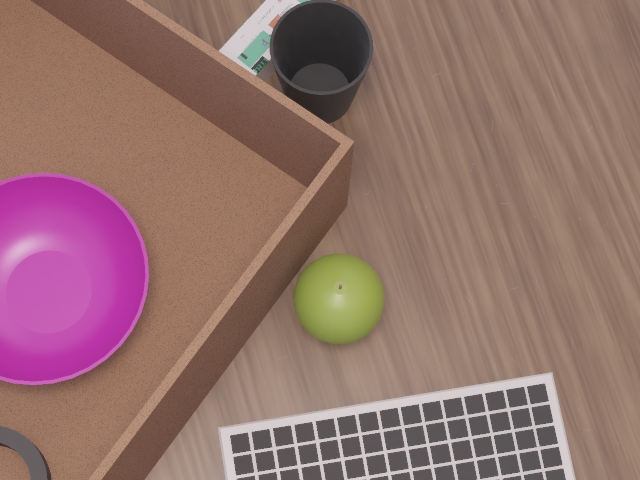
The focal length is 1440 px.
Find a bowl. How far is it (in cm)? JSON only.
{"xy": [65, 277], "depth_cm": 130.3}
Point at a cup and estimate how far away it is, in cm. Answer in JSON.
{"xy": [321, 56], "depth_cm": 135.9}
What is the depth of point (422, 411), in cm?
126.7
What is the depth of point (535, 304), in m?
1.311
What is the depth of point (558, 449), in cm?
125.6
